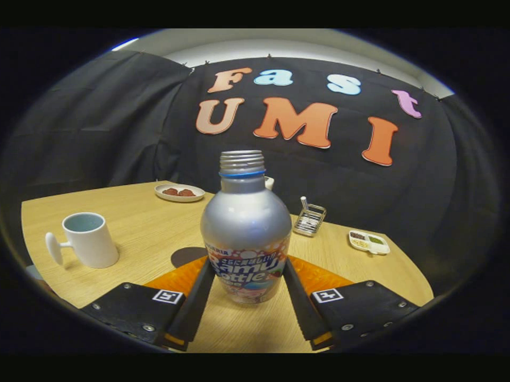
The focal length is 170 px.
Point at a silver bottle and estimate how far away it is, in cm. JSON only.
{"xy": [245, 223], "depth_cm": 9.8}
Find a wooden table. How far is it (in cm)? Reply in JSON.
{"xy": [144, 234], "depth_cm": 33.0}
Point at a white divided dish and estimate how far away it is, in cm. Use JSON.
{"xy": [368, 242], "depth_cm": 47.1}
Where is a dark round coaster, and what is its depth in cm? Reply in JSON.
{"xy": [183, 256], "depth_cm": 28.7}
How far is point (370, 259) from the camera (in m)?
0.38
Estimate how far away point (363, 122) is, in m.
0.59
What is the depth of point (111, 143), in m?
0.66
